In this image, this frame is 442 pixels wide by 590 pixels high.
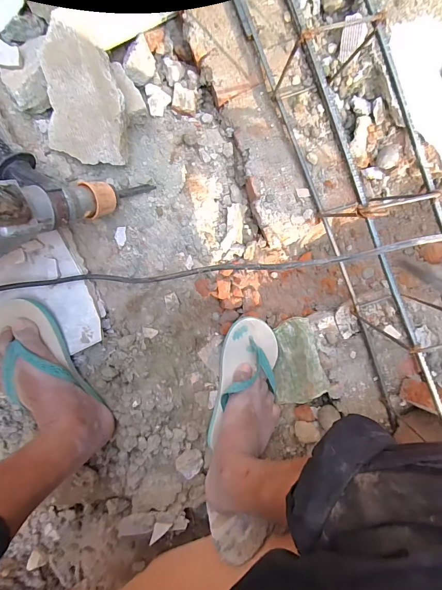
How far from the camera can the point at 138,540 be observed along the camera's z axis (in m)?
0.640

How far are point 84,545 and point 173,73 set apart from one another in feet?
2.973

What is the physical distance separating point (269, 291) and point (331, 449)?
0.358 metres

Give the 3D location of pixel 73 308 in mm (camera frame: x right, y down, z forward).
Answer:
(-239, 21, 529)

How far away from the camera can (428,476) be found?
0.276 meters

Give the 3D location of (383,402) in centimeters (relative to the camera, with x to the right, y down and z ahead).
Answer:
(30.3, 20.0, 60.9)

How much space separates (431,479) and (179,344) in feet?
1.426

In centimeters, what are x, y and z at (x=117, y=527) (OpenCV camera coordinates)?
(-20.0, 44.8, 63.1)

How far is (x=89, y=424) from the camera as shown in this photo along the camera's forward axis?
51.0cm

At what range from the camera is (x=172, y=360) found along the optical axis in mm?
608

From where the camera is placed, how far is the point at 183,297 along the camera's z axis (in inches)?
24.52

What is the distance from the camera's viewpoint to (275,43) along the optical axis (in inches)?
21.33

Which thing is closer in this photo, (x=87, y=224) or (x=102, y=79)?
(x=102, y=79)

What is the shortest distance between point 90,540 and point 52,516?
0.089 metres

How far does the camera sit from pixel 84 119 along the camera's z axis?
0.507 m

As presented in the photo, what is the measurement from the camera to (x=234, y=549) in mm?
547

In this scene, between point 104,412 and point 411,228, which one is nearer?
point 104,412

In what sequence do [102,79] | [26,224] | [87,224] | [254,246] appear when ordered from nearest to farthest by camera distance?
[26,224] → [102,79] → [87,224] → [254,246]

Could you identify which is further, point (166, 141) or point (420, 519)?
point (166, 141)

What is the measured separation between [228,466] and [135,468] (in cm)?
20.5

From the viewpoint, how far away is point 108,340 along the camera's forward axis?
0.577 metres

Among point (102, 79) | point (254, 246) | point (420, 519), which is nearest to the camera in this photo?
point (420, 519)

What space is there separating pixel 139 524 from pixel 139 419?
201 mm
